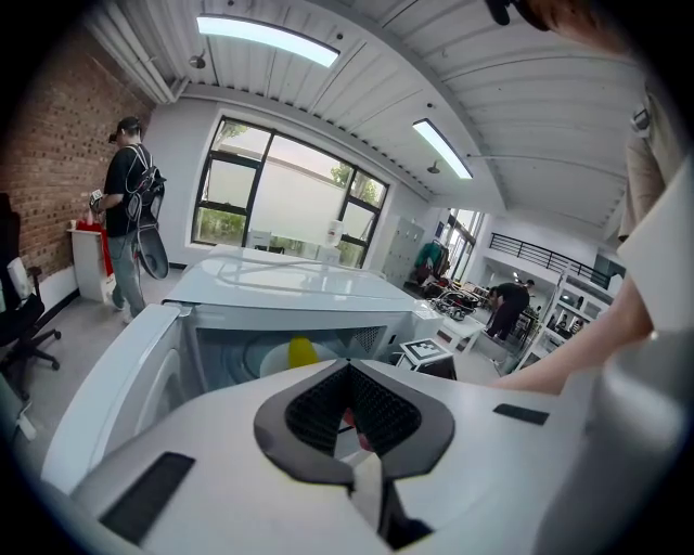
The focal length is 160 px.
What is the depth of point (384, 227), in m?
3.39
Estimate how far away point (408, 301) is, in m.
0.35
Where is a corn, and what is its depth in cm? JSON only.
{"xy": [301, 350], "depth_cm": 27.7}
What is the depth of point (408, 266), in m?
3.75
